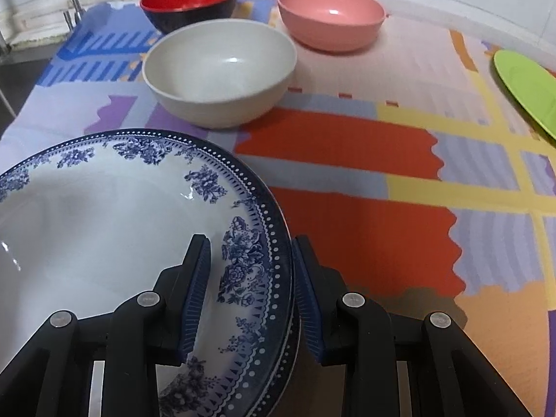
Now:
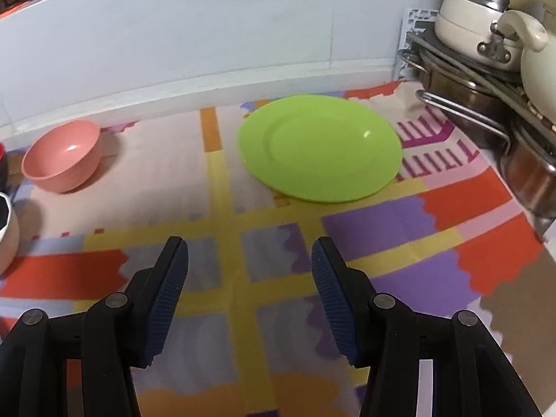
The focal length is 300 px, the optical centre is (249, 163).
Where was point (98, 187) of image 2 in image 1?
[366, 61]
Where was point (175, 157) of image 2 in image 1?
[442, 62]
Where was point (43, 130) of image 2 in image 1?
out of view
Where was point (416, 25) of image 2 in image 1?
out of view
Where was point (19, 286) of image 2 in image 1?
[280, 144]
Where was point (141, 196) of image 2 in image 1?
[425, 85]
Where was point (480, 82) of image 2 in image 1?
out of view
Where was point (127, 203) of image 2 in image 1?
[413, 87]
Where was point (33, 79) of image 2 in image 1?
out of view
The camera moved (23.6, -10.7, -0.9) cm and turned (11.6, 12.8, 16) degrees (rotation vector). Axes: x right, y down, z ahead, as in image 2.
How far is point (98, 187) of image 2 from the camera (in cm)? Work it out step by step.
Same point in image 1: (366, 61)
Lens distortion: too large to triangulate
Depth by eye ~ 36.1 cm
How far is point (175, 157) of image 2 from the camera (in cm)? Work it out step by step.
Same point in image 1: (442, 62)
Lens distortion: too large to triangulate
Depth by eye ~ 39.6 cm
